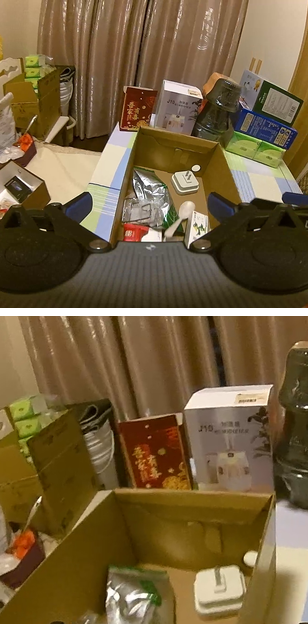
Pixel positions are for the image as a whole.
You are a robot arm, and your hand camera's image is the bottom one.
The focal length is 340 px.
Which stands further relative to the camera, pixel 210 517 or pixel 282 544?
pixel 282 544

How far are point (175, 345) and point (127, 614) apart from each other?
1366 millimetres

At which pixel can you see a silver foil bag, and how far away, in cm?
(134, 600), 37.5 cm

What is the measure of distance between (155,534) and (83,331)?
1.498 metres

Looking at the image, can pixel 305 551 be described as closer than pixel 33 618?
No

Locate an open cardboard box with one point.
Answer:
(266, 556)

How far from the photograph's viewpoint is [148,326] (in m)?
1.506

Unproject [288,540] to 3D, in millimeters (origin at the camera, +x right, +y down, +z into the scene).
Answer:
(199, 101, 471)

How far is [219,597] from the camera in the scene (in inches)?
14.46

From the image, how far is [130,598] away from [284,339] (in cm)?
129.6

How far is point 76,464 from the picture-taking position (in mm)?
1397

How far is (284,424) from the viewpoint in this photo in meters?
0.511

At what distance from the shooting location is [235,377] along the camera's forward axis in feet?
4.801

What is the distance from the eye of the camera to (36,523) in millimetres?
1195

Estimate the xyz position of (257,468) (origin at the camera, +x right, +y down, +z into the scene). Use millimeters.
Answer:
(168, -6, 544)

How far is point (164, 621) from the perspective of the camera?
353mm

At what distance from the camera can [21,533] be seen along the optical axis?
1122 millimetres

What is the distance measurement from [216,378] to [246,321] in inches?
11.78

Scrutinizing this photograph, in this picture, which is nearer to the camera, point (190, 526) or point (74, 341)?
point (190, 526)

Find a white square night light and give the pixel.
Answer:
[218,588]
